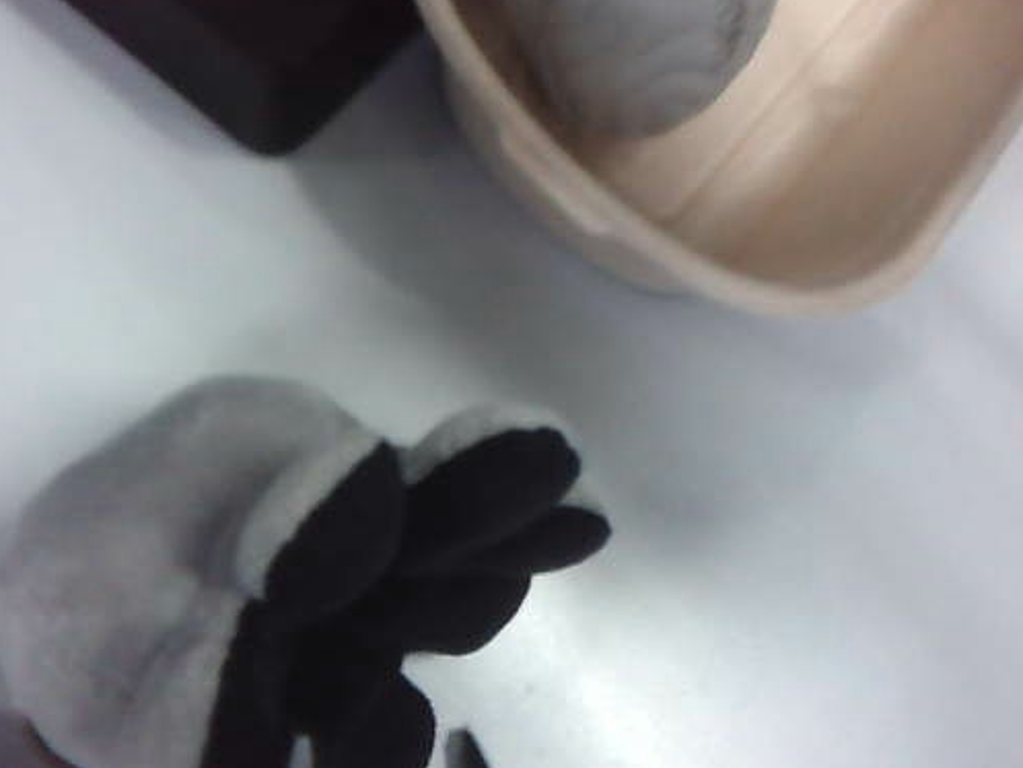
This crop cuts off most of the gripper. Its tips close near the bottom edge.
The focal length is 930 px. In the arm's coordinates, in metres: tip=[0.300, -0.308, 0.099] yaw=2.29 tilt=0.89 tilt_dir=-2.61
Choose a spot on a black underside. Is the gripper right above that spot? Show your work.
Black underside: pixel (408, 596)
Where the gripper would land: (344, 740)
Offset right in the image ≈ 0.009 m
Offset up in the image ≈ 0.019 m
Image right, in the arm's axes = (cos(yaw), sin(yaw)) = (cos(2.29), sin(2.29)) = (-0.659, 0.752)
Image up, in the arm's axes = (-sin(yaw), cos(yaw)) = (-0.752, -0.659)
Move = offset right * image right + offset up * image up = 0.009 * (-0.659, 0.752) + 0.019 * (-0.752, -0.659) = (-0.020, -0.006) m
Goal = tip + move = (0.300, -0.308) + (-0.020, -0.006) = (0.280, -0.314) m
Length of the move = sqrt((-0.020)^2 + (-0.006)^2) = 0.021 m
Lined up (within 0.02 m)? 0.021 >= 0.02, so no
